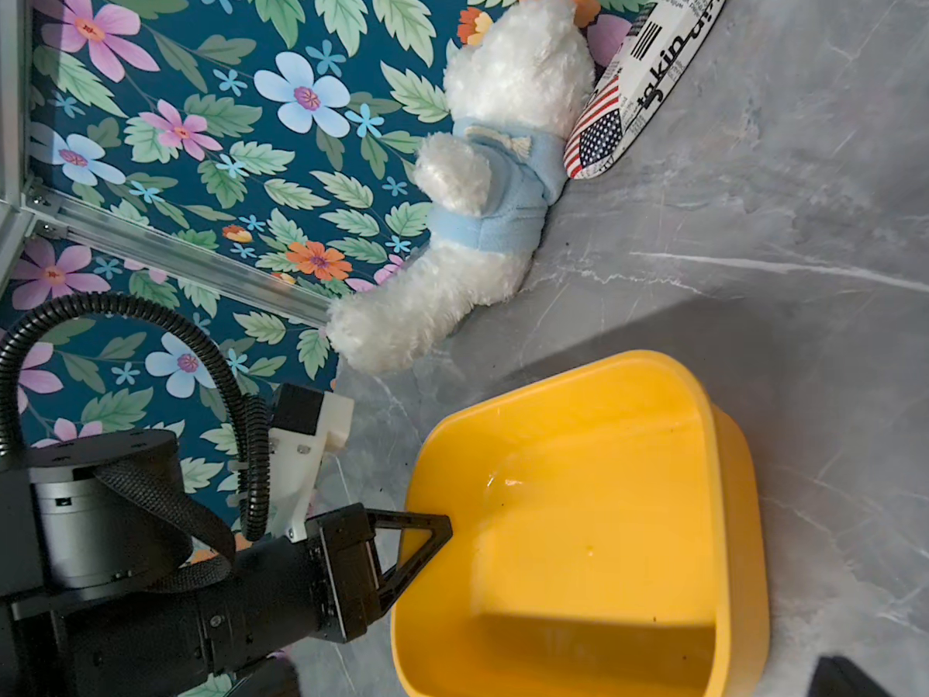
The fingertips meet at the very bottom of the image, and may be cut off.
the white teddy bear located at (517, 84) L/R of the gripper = Left
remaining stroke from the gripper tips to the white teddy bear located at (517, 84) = 366 mm
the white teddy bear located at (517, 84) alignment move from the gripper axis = Left by 22 mm; up by 103 mm
